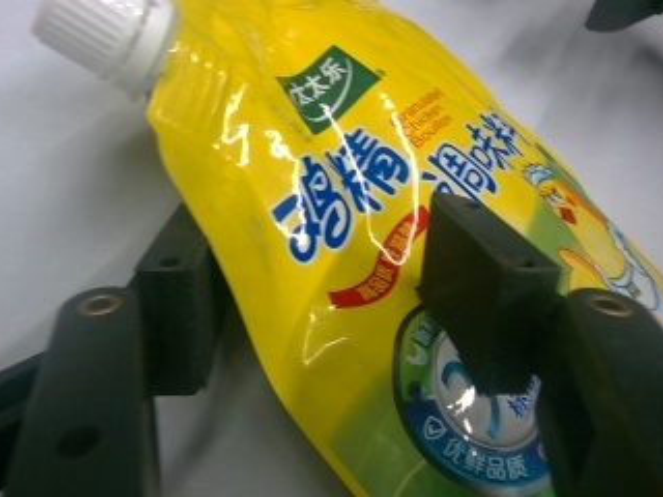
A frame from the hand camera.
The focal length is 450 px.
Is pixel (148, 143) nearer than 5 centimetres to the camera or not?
No
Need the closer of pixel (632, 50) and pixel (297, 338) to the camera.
pixel (297, 338)
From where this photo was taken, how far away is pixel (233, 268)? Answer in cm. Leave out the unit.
8.9
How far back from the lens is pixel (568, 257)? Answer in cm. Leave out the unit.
11.3
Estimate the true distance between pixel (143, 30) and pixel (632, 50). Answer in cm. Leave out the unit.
32.1
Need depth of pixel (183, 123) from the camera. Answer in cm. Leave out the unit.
9.2
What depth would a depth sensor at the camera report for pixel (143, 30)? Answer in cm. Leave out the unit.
8.7
